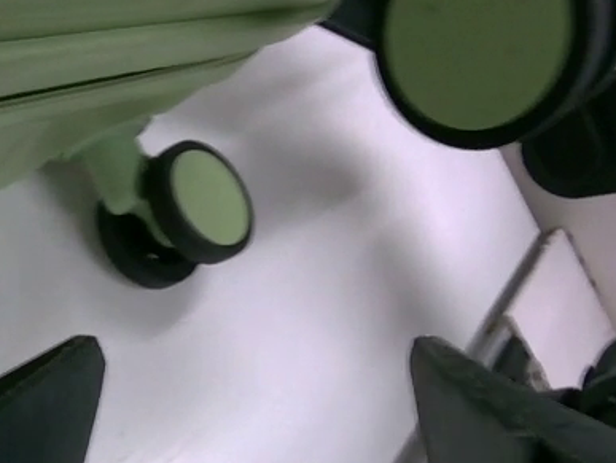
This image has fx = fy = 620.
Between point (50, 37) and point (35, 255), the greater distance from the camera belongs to point (35, 255).
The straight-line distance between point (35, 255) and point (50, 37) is 14.6 centimeters.
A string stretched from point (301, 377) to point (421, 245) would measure 17.7 centimeters.
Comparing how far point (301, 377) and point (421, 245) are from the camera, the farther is point (421, 245).
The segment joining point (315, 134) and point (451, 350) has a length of 31.5 centimeters.
